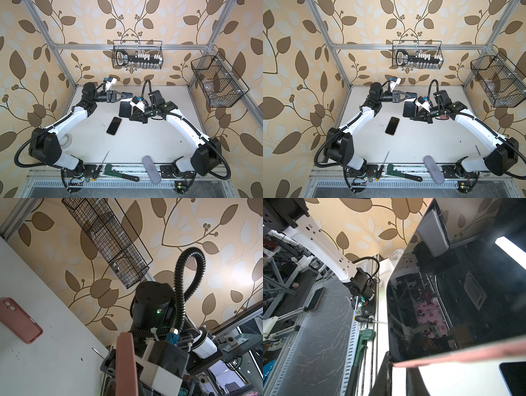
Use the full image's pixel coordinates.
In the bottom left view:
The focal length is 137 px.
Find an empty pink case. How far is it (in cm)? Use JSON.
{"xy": [15, 319], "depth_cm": 42.7}
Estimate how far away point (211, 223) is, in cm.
58.9
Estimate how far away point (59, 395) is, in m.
0.42
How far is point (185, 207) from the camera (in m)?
0.57
